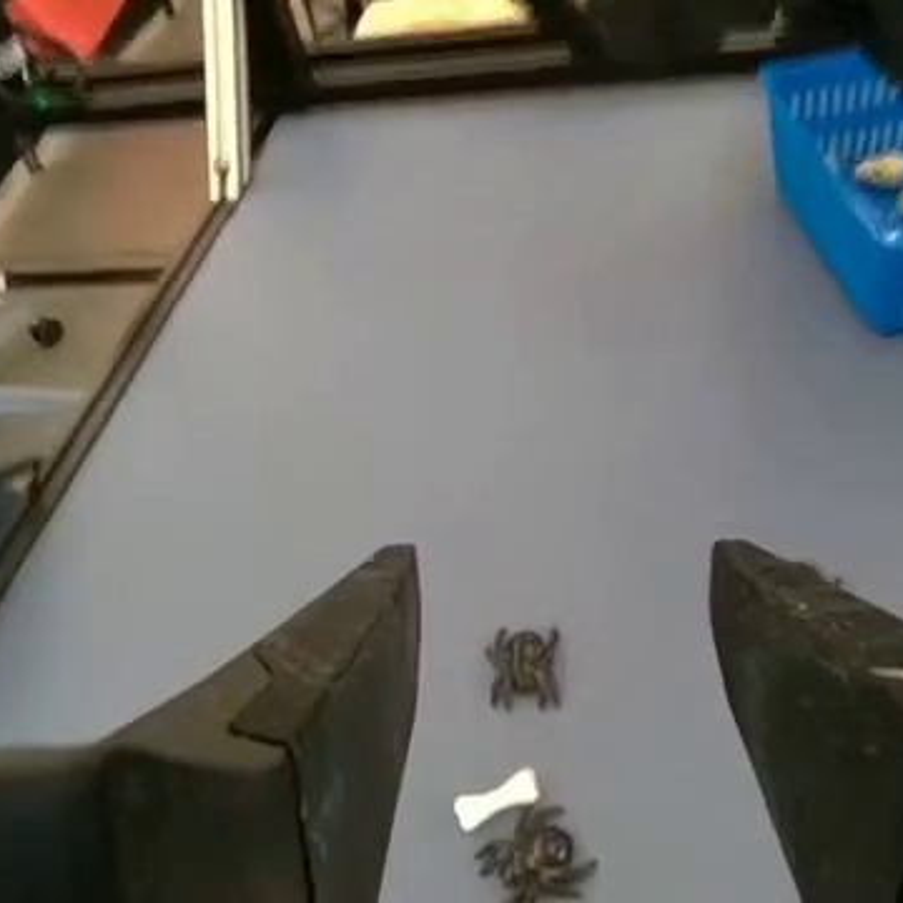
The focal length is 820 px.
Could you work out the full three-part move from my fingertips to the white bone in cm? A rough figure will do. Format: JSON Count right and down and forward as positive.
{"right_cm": -1, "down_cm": 13, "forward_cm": 10}
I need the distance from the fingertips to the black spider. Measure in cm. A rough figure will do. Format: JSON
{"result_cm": 17}
